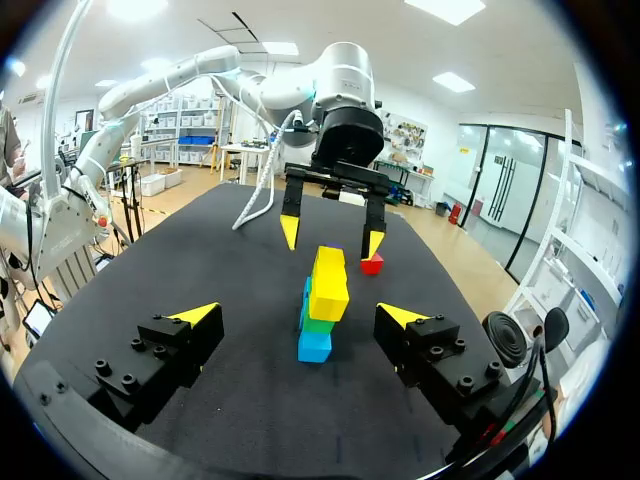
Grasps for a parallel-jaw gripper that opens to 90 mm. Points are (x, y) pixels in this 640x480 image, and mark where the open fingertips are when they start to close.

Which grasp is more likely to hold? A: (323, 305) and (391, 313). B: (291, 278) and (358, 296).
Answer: B

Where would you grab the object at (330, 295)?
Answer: [[297, 287], [348, 291]]

